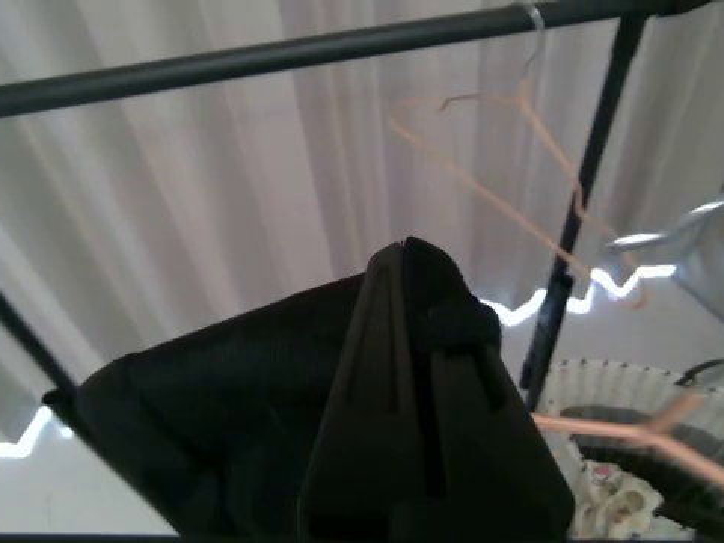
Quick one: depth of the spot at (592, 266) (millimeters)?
Maybe 1611 millimeters.

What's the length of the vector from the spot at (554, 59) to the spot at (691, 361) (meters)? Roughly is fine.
It comes to 0.97 meters.

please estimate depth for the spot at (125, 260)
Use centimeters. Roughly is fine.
Looks like 114 centimeters.

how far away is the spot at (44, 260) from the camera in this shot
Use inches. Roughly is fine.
Approximately 42 inches.

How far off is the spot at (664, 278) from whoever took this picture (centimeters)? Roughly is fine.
The depth is 164 centimeters.

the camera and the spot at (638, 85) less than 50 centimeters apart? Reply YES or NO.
NO

